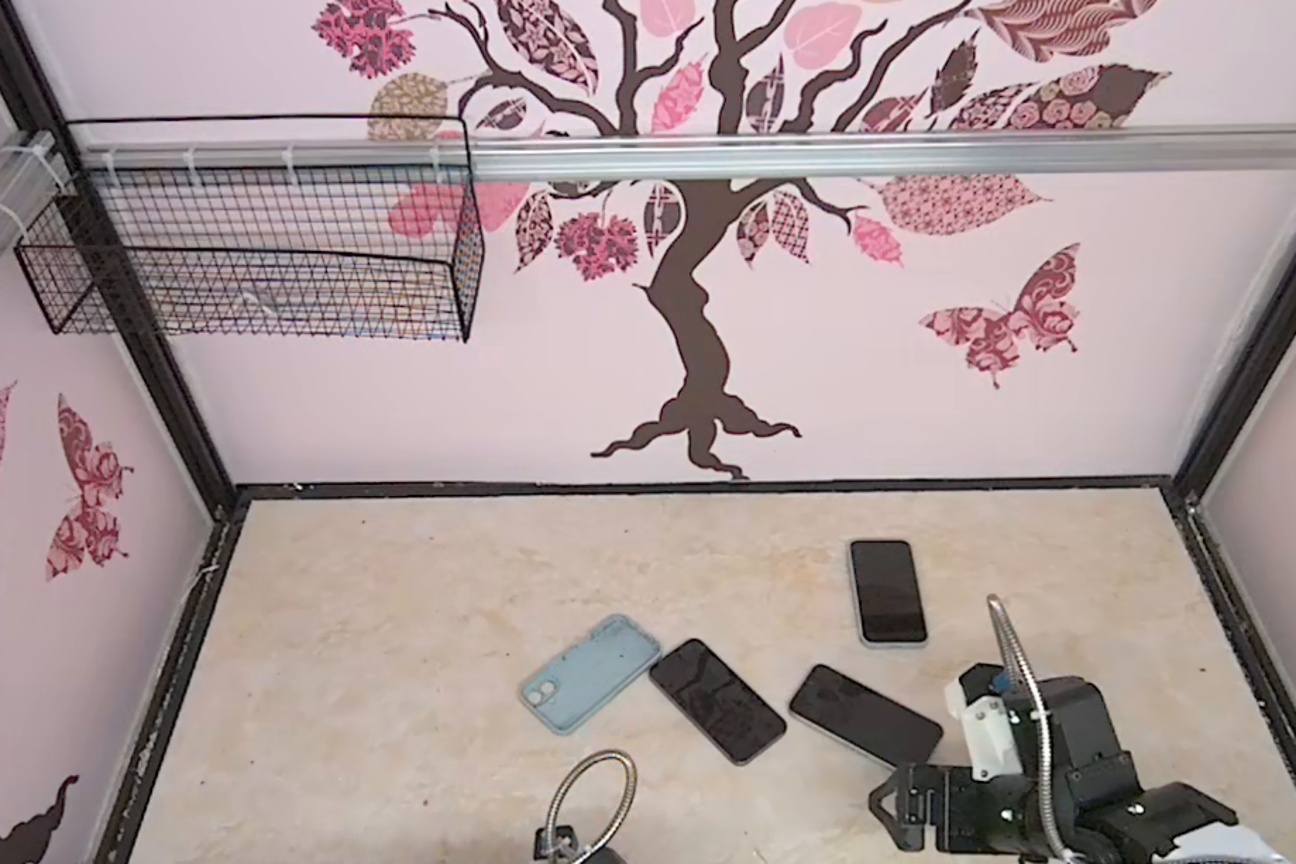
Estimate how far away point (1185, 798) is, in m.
0.641
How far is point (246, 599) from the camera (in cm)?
113.3
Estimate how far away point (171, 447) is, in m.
1.167
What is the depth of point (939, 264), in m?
1.069
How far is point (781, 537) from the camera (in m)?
1.199
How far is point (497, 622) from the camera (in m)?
1.108
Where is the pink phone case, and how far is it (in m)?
(887, 605), 1.140 m
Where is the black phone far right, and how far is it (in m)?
(875, 723), 1.036 m
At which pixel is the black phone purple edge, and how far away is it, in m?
(738, 733), 1.001 m
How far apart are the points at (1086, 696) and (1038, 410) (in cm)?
61.3
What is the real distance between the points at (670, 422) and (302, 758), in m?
0.557
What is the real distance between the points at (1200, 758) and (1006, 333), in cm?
49.6
